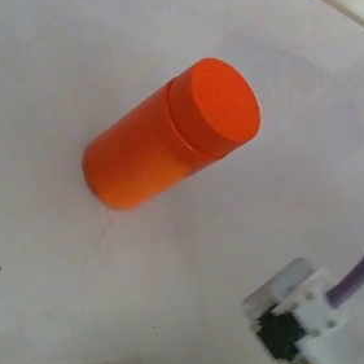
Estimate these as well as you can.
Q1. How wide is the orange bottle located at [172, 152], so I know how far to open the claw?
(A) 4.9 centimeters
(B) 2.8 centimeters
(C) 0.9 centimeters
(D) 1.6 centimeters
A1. (A) 4.9 centimeters

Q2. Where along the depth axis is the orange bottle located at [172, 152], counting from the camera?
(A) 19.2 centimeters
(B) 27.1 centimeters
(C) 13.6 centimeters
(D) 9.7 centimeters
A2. (B) 27.1 centimeters

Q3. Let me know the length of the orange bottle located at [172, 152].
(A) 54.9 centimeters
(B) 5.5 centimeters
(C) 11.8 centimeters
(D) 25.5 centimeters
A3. (C) 11.8 centimeters

